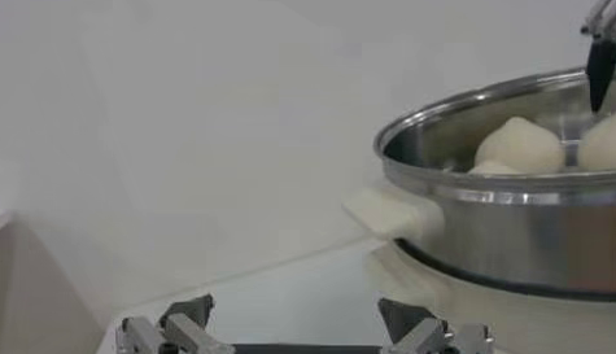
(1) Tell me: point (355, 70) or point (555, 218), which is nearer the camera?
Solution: point (555, 218)
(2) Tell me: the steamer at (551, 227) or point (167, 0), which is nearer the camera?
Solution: the steamer at (551, 227)
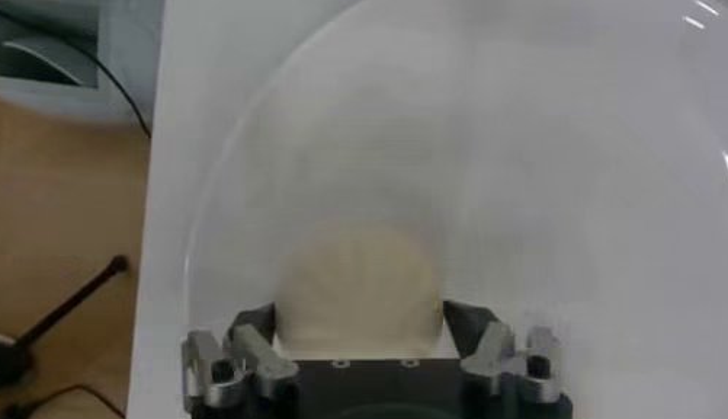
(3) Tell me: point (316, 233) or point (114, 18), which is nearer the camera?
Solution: point (316, 233)
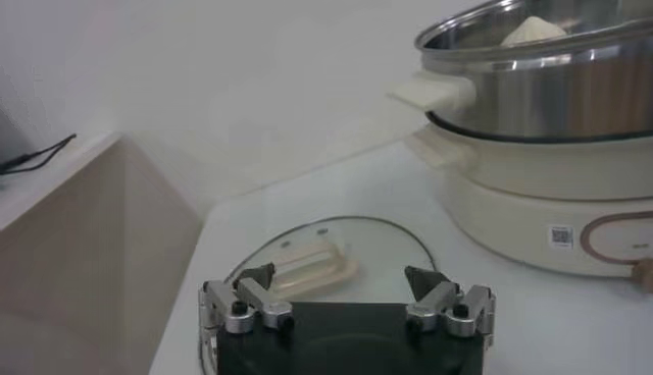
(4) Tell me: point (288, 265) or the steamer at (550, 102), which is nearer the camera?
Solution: the steamer at (550, 102)
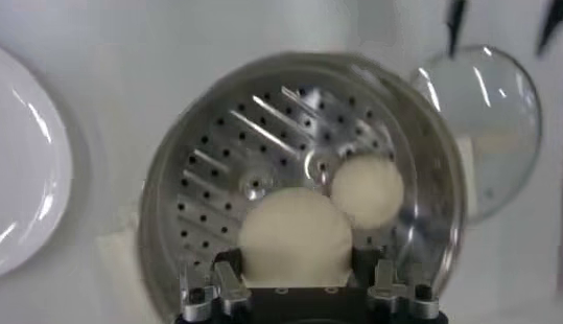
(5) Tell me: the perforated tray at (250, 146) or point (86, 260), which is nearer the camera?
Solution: the perforated tray at (250, 146)
